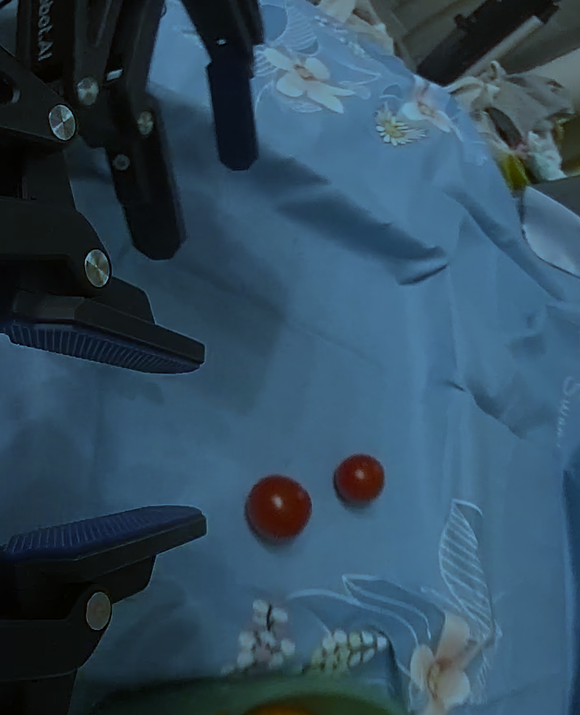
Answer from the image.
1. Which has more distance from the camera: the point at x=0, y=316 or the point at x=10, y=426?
the point at x=10, y=426
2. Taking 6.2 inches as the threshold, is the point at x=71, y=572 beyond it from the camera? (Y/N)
N
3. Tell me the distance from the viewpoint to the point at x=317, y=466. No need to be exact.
11 inches
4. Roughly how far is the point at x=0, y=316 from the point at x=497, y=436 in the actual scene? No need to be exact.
16 inches
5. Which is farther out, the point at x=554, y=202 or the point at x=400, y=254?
the point at x=554, y=202
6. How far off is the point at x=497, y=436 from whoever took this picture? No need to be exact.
16 inches
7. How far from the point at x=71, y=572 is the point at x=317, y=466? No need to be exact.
8 inches
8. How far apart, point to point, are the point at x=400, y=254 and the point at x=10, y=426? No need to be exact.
12 inches
